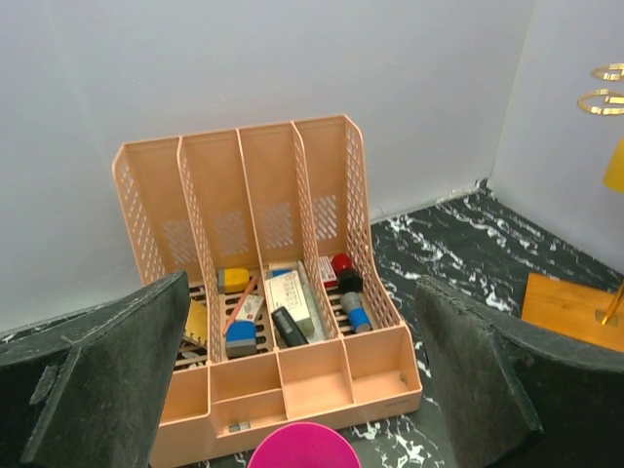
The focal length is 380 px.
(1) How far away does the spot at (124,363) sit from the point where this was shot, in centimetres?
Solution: 9.7 centimetres
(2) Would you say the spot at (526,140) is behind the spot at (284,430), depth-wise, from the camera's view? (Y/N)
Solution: Y
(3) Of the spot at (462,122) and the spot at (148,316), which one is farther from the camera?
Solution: the spot at (462,122)
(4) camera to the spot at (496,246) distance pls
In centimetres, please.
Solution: 72.2 centimetres
